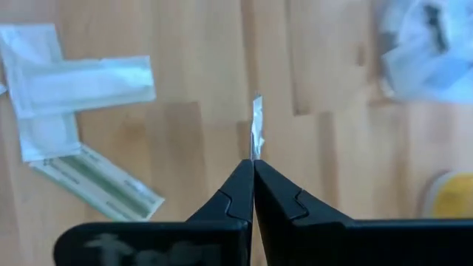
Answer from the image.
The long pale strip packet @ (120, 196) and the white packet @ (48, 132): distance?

Around 7 centimetres.

